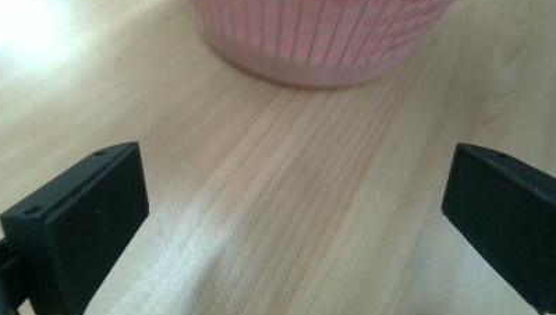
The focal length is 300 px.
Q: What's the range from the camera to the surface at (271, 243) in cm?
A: 16.1
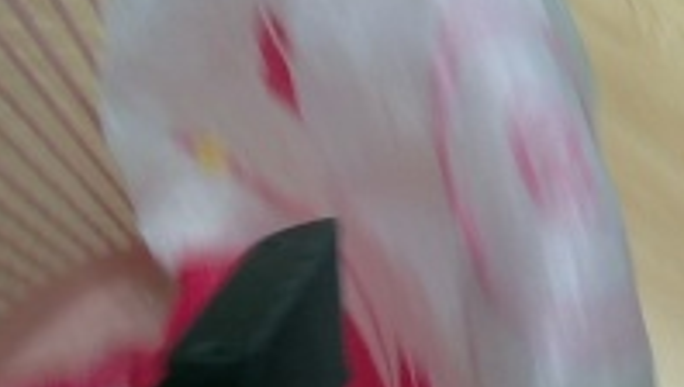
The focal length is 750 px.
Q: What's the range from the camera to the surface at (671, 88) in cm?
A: 39.2
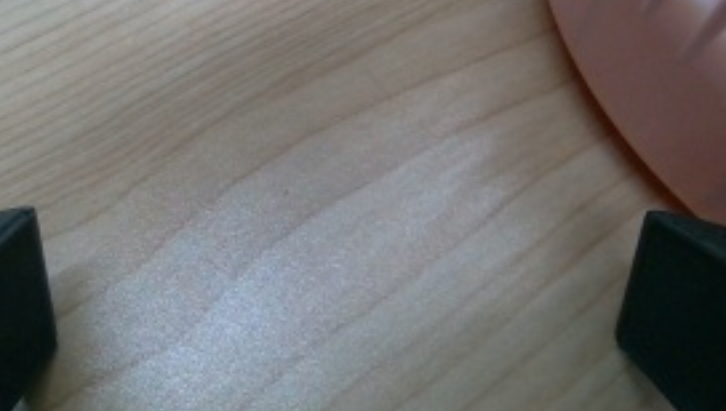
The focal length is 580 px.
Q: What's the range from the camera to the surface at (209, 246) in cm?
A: 10.4
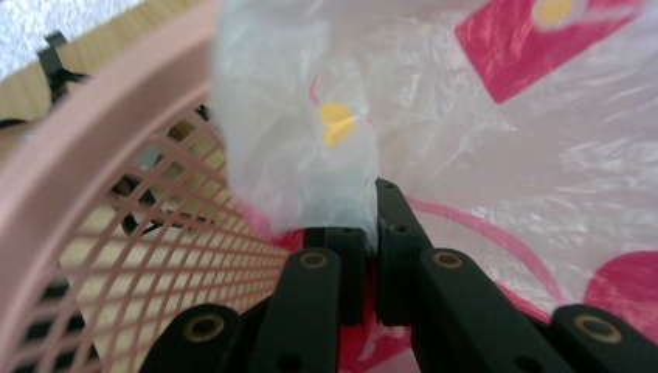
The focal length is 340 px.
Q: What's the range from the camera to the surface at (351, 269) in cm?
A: 8.0
